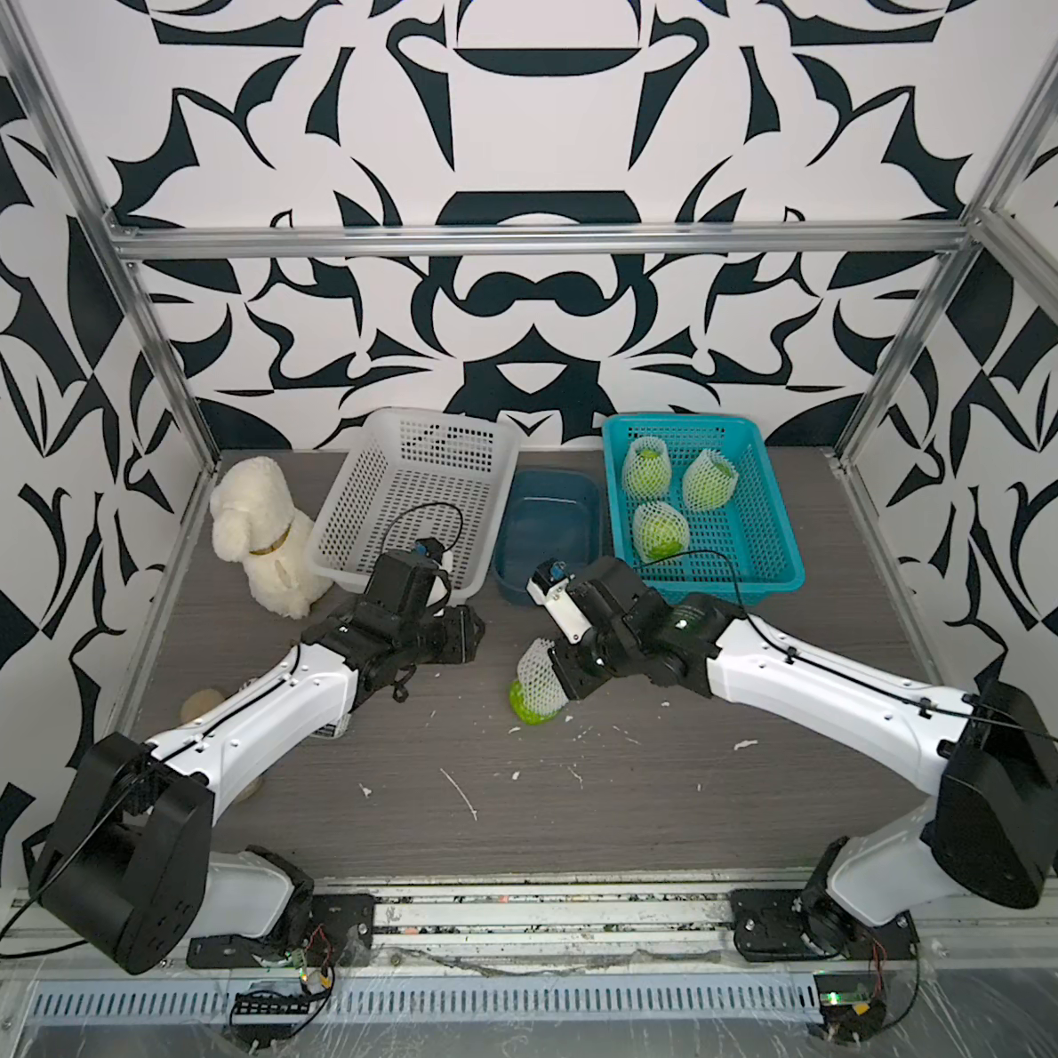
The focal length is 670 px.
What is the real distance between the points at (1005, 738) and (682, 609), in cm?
24.6
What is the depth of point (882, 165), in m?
0.886
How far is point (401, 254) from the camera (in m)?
0.983
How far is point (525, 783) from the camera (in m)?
0.866
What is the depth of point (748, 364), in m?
1.148
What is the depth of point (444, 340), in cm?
110.1
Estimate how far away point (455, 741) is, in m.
0.899
